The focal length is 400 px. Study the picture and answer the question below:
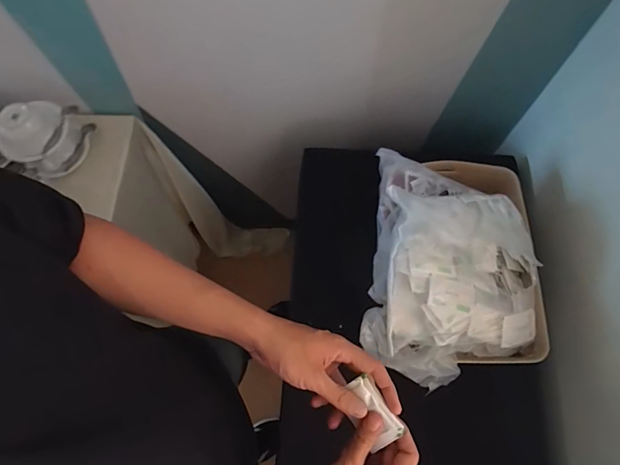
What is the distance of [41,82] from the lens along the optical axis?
888 millimetres

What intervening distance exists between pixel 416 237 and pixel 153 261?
373mm

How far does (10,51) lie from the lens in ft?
2.714

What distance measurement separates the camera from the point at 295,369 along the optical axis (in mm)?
423

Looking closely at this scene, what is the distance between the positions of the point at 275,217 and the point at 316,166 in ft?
2.010

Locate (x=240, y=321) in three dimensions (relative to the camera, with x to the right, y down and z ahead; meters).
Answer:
(-0.078, 0.099, 0.440)

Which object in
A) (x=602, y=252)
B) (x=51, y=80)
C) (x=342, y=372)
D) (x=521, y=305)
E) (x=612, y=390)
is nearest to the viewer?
(x=342, y=372)

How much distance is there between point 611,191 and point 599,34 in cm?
28.6

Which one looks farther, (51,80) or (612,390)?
(51,80)

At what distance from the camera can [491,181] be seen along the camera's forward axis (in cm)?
73.0

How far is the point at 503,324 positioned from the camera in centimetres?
58.1

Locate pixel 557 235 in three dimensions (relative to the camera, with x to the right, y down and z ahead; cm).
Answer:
(51.2, 0.7, 81.8)

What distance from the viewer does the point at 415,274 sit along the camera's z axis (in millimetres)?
587

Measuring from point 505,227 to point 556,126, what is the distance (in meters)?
0.333

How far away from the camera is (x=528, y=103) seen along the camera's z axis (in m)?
0.817

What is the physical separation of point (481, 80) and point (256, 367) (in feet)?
3.552

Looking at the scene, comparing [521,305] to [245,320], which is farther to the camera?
[521,305]

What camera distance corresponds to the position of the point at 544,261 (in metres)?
0.831

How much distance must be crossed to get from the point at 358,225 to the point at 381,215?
298 millimetres

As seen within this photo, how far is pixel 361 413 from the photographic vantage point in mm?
425

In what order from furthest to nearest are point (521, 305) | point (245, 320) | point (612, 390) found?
1. point (612, 390)
2. point (521, 305)
3. point (245, 320)

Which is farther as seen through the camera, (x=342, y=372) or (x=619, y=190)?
(x=619, y=190)

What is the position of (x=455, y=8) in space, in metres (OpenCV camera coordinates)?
(0.230, -0.354, 0.624)
